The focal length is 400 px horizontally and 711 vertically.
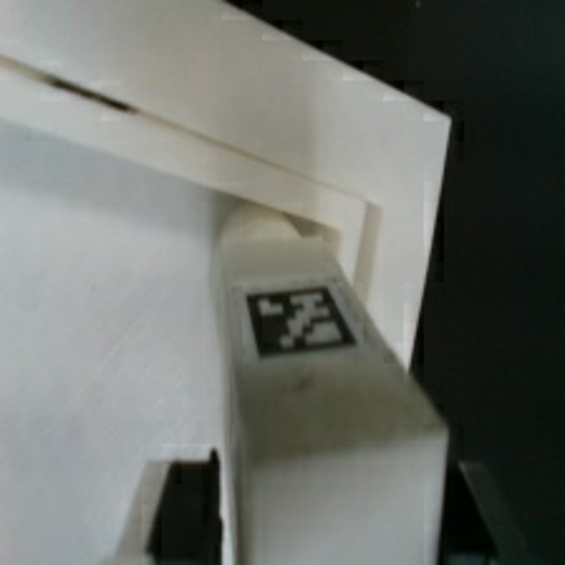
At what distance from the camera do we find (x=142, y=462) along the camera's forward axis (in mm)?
146

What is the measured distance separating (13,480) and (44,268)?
0.144 ft

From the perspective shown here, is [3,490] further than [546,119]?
No

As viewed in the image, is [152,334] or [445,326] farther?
[445,326]

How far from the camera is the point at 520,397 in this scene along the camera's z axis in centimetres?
19.5

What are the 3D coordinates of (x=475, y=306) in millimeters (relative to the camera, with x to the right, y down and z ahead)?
(84, 7, 179)

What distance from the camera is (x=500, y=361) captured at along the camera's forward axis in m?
0.19

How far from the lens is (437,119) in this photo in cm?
12.8

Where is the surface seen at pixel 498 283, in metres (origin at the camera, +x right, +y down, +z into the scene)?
(0.095, 0.001, 0.180)

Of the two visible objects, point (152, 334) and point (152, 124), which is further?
point (152, 334)

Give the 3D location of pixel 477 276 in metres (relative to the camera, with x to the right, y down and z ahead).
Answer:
(0.084, -0.001, 0.176)

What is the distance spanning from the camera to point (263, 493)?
6.0cm

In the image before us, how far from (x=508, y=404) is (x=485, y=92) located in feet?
0.28

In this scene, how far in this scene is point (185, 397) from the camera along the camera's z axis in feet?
0.48

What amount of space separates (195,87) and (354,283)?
0.06 meters

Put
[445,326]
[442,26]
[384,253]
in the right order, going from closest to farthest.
1. [384,253]
2. [442,26]
3. [445,326]

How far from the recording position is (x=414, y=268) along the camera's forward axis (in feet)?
0.44

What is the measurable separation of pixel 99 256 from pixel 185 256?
1.07 inches

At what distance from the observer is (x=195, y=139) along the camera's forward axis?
108 millimetres

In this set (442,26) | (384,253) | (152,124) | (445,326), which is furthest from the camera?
(445,326)

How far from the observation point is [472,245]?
173 millimetres

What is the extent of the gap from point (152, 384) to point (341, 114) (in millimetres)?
84

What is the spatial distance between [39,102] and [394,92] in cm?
9.7
